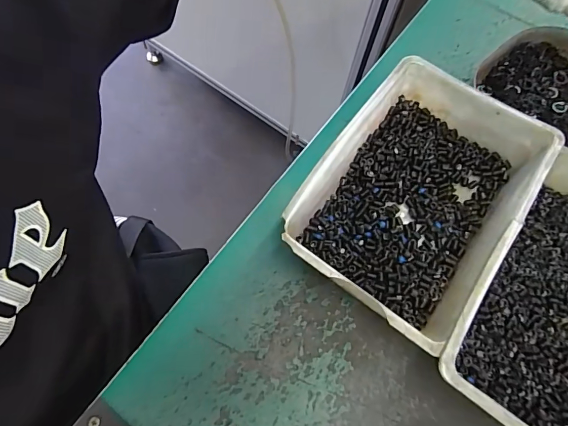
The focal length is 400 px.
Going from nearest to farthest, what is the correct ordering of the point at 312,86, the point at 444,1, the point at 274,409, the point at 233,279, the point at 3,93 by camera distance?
the point at 3,93 → the point at 274,409 → the point at 233,279 → the point at 444,1 → the point at 312,86

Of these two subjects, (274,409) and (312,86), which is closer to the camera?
(274,409)

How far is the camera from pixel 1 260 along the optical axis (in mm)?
217

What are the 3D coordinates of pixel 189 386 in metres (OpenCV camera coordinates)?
(-0.069, 0.126, 0.291)

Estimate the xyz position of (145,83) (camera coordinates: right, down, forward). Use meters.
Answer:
(-0.444, -0.416, 1.261)

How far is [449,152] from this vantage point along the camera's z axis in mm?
356

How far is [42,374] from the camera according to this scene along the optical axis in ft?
0.96

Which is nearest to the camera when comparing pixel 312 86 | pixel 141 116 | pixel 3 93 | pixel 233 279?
pixel 3 93

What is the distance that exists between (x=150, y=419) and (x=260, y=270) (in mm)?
132

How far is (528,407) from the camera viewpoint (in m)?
0.28

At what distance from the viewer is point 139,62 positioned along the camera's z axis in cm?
126.8

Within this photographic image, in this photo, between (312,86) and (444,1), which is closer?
(444,1)

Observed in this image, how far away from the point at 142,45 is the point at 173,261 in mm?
1021

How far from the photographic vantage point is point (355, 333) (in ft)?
1.01

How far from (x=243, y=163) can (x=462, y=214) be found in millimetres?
875

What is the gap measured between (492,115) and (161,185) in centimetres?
99.0

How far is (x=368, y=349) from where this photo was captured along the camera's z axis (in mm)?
306

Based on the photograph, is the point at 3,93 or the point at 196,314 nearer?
the point at 3,93

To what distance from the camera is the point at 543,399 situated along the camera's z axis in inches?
11.07

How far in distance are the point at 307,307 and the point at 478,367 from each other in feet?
0.41

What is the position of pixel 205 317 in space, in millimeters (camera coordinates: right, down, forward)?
(-61, 81, 309)

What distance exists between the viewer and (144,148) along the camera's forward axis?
1.20m

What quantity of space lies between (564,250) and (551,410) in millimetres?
118
